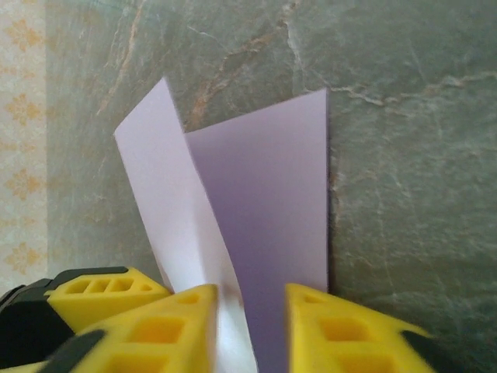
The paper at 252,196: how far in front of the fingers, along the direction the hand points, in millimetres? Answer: 29 millimetres.
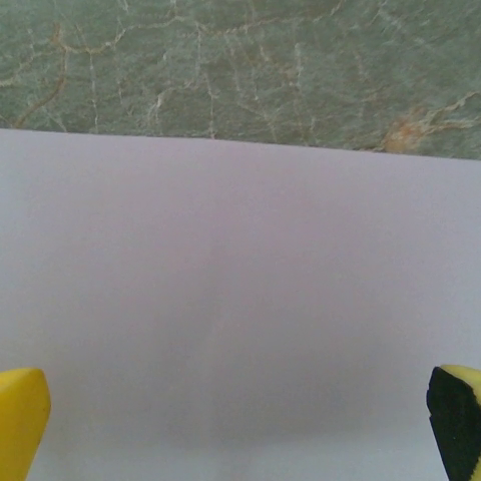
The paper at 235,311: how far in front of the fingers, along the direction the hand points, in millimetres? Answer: 29 millimetres.
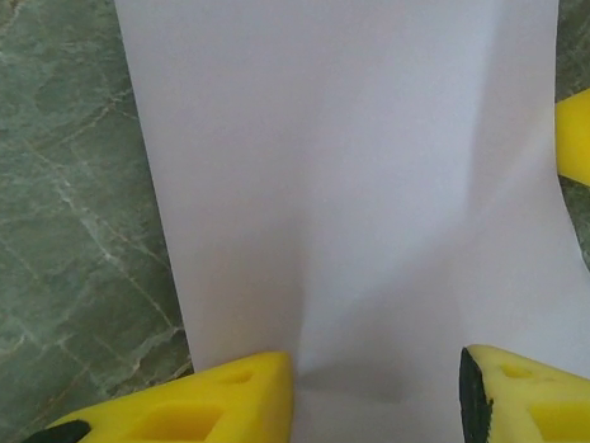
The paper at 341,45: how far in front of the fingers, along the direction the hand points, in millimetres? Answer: 47 millimetres.
